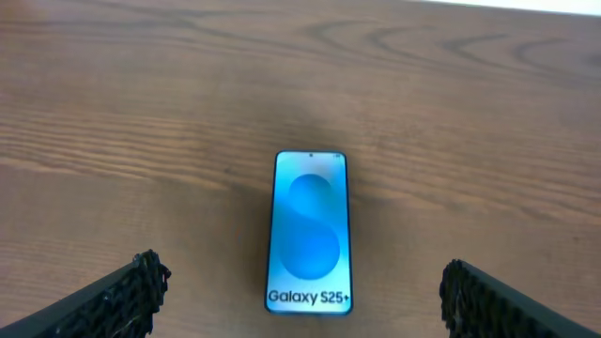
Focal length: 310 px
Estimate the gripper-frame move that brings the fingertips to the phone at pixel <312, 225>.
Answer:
Right by 0.9 cm, down by 10.1 cm, forward by 16.2 cm
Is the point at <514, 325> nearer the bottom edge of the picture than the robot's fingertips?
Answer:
Yes
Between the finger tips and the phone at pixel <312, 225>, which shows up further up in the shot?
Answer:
The phone at pixel <312, 225>
